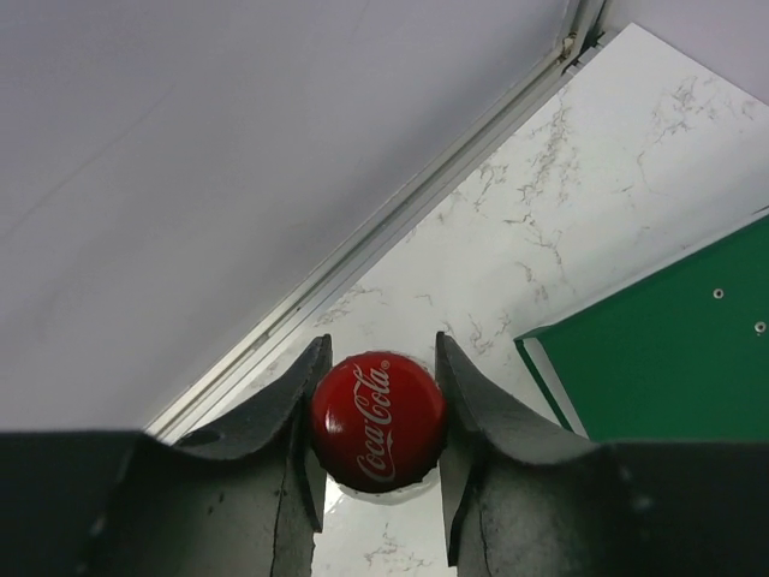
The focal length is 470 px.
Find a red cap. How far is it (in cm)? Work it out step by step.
Pixel: (377, 405)
Opposite edges: (378, 352), (378, 492)
Span in the image = 492 - 352 = 140 px
Real span ~ 2.8 cm
Distance = focal length * real span / span in the image = 470 * 2.8 / 140 = 9.4 cm
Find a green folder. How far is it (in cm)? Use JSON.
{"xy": [666, 360], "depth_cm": 29.6}
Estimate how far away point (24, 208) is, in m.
0.20
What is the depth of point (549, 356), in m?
0.30
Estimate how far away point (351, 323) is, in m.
0.39
